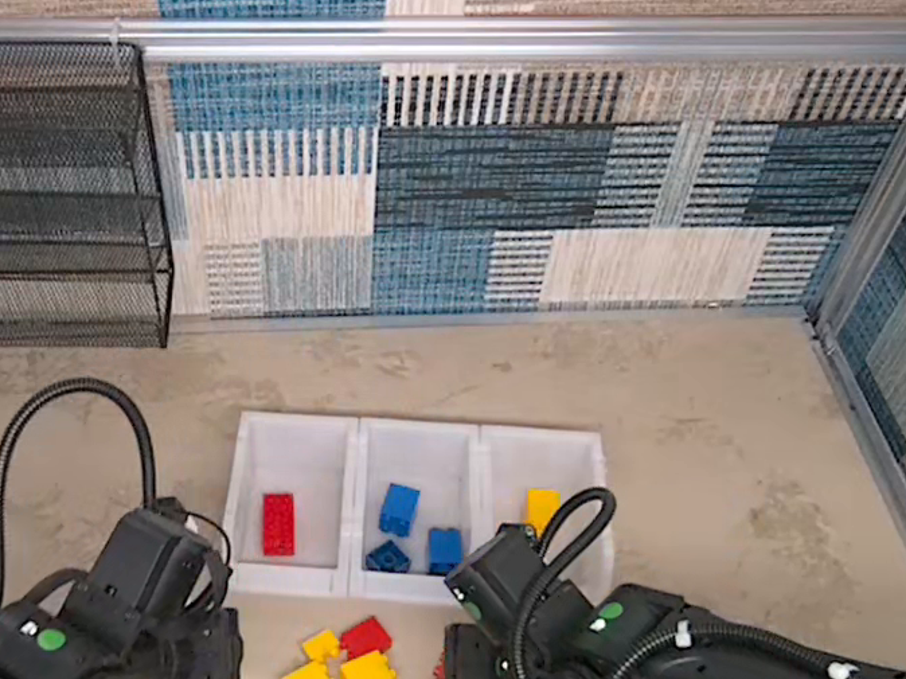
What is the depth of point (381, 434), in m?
1.03
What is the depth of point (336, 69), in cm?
101.4
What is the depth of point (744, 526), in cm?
104.4
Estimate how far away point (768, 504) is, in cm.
106.2
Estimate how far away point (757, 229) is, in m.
1.18
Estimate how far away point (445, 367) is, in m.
1.19
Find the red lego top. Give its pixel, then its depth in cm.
(368, 637), 95.7 cm
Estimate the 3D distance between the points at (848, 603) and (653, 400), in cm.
28.9
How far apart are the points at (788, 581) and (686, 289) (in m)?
0.40
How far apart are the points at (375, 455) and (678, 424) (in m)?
0.35
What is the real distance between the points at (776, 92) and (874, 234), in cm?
23.4
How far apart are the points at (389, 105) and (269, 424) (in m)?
0.35
